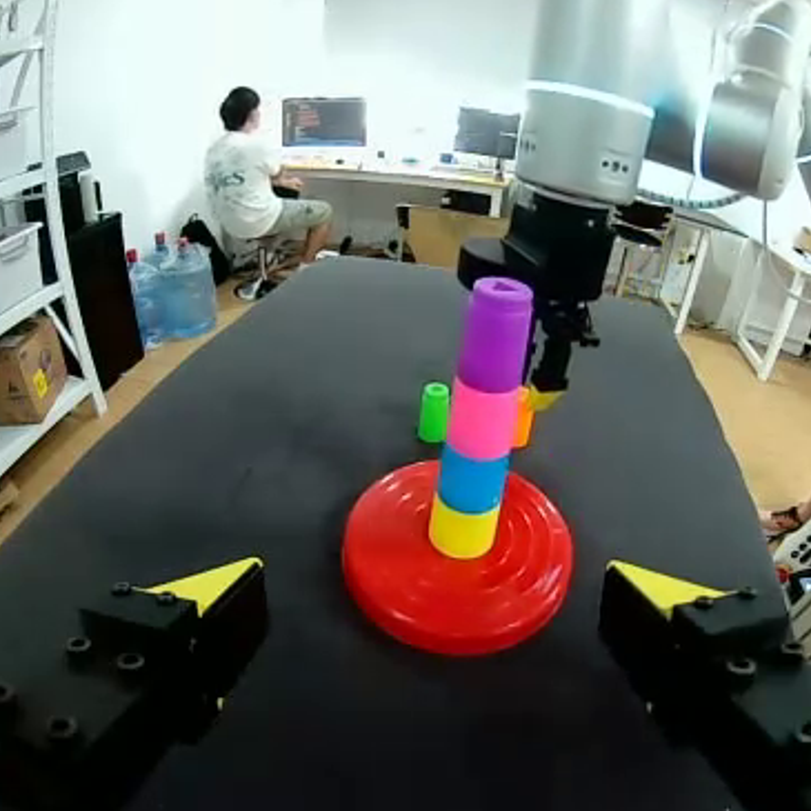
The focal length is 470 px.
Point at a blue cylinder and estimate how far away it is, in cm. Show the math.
Position in the image: (472, 485)
Opposite edges: (438, 476), (504, 486)
Apparent size = √((504 - 438)² + (486 - 476)²) = 67 px
Actual size ≈ 4.1 cm
Depth = focal length × actual size / apparent size = 470 × 4.1 / 67 = 28.8 cm
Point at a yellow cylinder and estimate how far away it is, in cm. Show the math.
Position in the image: (463, 536)
Opposite edges: (431, 524), (494, 536)
Apparent size = √((494 - 431)² + (536 - 524)²) = 64 px
Actual size ≈ 4.3 cm
Depth = focal length × actual size / apparent size = 470 × 4.3 / 64 = 31.6 cm
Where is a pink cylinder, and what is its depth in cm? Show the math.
Position in the image: (483, 418)
Opposite edges: (448, 416), (514, 427)
Apparent size = √((514 - 448)² + (427 - 416)²) = 67 px
Actual size ≈ 3.8 cm
Depth = focal length × actual size / apparent size = 470 × 3.8 / 67 = 26.7 cm
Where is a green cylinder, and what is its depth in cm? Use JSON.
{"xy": [434, 396], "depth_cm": 42.9}
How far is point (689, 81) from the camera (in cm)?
26.0
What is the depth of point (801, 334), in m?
2.342
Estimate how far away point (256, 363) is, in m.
0.548
